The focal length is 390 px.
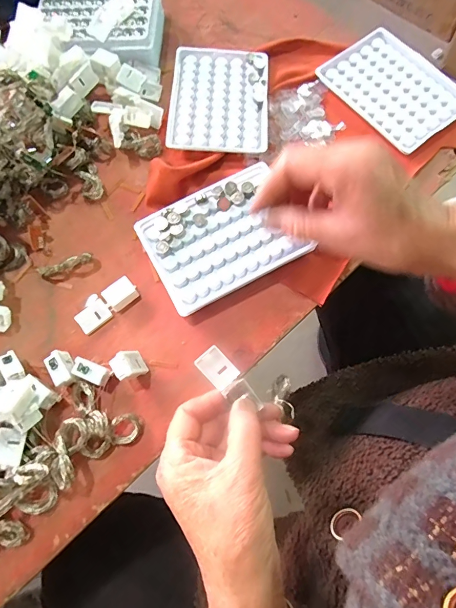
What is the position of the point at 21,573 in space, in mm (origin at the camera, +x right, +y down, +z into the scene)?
(-145, 190, 274)

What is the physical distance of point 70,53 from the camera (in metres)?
0.369

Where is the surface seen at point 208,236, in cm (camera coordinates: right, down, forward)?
(-1.6, -5.8, 33.3)

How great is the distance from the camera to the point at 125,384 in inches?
12.17

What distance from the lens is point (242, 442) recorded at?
23.6cm

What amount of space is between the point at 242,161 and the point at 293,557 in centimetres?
34.0

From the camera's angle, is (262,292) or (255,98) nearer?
(262,292)

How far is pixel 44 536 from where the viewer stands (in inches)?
10.97

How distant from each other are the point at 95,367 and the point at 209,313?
3.89 inches

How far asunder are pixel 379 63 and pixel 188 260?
0.290m

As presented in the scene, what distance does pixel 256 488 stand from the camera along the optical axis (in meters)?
0.221

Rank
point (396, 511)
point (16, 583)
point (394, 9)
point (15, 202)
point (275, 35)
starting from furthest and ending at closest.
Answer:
point (394, 9) → point (275, 35) → point (15, 202) → point (16, 583) → point (396, 511)

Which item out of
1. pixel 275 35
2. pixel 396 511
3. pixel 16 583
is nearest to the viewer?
pixel 396 511

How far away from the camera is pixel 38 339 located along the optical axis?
32.2 cm

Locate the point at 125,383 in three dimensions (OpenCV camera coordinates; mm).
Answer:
(-82, 63, 309)

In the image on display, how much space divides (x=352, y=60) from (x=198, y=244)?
0.261 metres

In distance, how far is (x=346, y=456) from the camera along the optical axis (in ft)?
1.062

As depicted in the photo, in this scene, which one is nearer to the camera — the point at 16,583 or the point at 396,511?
the point at 396,511

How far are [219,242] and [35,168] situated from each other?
0.170 m

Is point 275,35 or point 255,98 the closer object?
point 255,98

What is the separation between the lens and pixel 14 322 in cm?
32.9

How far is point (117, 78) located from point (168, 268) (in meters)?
0.218

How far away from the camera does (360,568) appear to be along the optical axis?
173 millimetres
